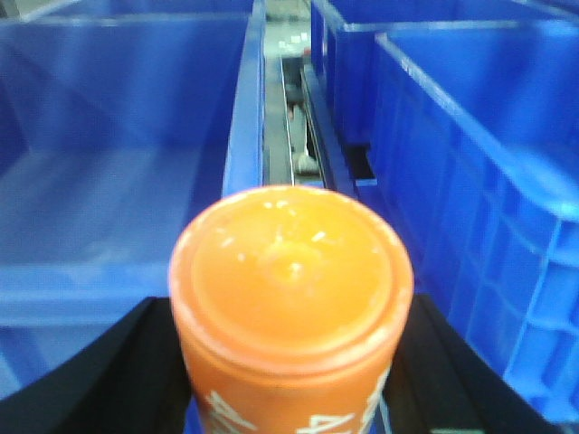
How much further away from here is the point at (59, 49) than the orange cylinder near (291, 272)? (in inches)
18.4

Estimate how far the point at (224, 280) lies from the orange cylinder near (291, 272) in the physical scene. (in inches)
0.5

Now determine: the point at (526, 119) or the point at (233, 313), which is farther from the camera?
point at (526, 119)

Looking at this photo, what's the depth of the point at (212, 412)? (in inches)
3.5

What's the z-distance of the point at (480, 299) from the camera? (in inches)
11.8

